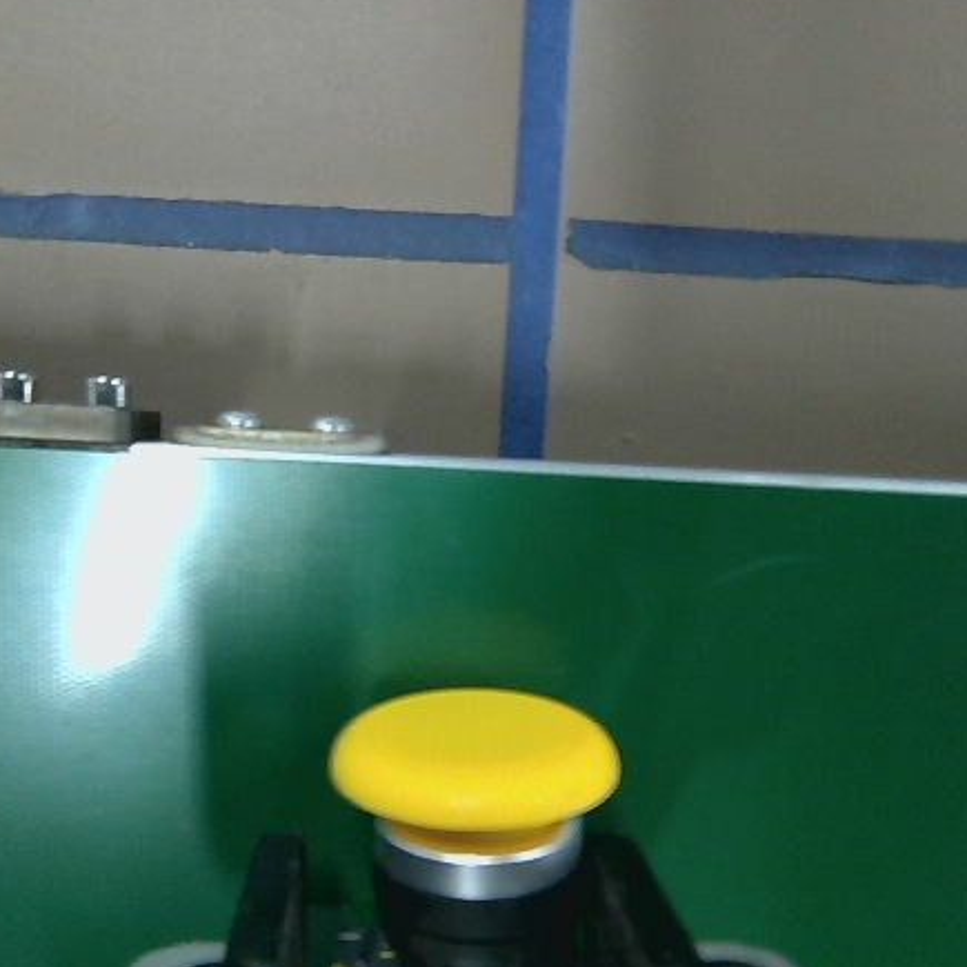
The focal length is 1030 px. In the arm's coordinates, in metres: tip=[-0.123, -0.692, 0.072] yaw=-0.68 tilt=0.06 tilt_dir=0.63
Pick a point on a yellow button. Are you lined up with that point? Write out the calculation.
Yellow button: pixel (454, 761)
Going straight down, the gripper lands at: (459, 891)
Offset right in the image ≈ -0.001 m
Offset up in the image ≈ 0.025 m
Image right, in the arm's axes = (cos(yaw), sin(yaw)) = (cos(-0.68), sin(-0.68)) = (0.778, -0.629)
Image up, in the arm's axes = (-sin(yaw), cos(yaw)) = (0.629, 0.778)
Move = offset right * image right + offset up * image up = -0.001 * (0.778, -0.629) + 0.025 * (0.629, 0.778) = (0.015, 0.020) m
Target = tip + move = (-0.123, -0.692) + (0.015, 0.020) = (-0.108, -0.672) m
Distance to move = sqrt(0.015^2 + 0.020^2) = 0.025 m
Lined up (within 0.02 m)? 0.025 >= 0.02, so no
